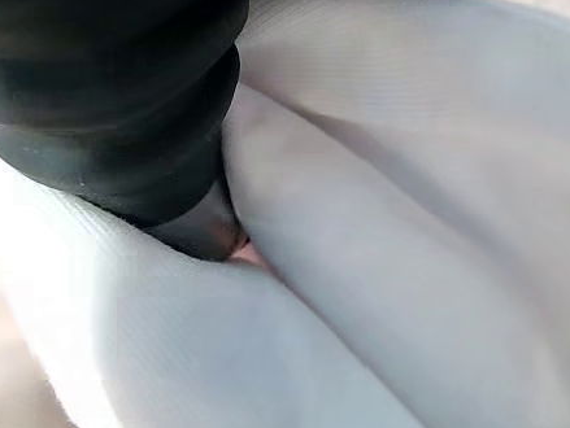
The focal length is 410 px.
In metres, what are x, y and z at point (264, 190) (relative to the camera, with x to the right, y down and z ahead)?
(-0.004, -0.005, 0.077)

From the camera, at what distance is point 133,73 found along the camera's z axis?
0.171ft

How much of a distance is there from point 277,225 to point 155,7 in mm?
42

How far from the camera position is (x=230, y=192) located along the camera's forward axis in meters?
0.08

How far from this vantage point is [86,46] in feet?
0.16

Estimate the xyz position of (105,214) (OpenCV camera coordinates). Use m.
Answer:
(-0.030, 0.000, 0.067)

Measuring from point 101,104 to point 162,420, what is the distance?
5.2 cm

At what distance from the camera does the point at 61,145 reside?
0.06m

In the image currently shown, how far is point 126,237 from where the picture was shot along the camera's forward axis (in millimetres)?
67

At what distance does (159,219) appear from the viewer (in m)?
0.07

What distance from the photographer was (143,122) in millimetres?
61

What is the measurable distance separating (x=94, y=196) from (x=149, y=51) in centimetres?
2.6

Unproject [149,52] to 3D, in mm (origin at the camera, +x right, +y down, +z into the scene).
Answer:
(-17, -21, 52)

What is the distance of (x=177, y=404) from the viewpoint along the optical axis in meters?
0.07

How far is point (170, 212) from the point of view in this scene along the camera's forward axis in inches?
2.82
